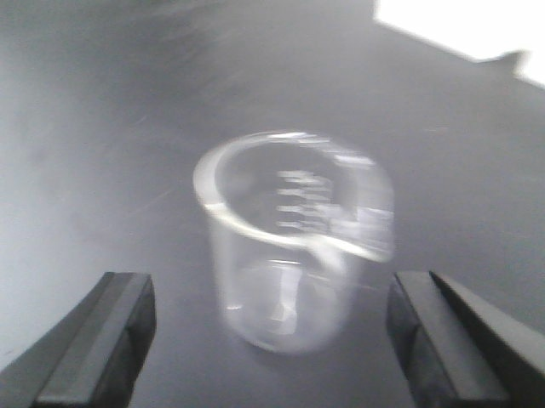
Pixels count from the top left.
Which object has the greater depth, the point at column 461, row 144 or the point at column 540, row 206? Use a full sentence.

Of the point at column 461, row 144 and the point at column 540, row 206, the one farther from the camera is the point at column 461, row 144.

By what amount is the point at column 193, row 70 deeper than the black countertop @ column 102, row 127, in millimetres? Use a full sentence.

How much farther the point at column 193, row 70 is than the black countertop @ column 102, row 127 from the camera: 67 mm.

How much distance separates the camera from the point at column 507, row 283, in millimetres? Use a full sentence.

From where the picture was taken, the point at column 507, row 283 is about 218 mm away.

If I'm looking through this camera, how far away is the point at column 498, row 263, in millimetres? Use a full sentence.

Relative to the camera, the point at column 498, row 263 sits at a depth of 229 mm.

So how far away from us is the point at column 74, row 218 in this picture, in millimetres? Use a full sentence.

The point at column 74, row 218 appears at a camera distance of 230 mm.

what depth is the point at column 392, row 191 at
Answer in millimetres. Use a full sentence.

Measured from the camera, the point at column 392, row 191 is 264 mm away.

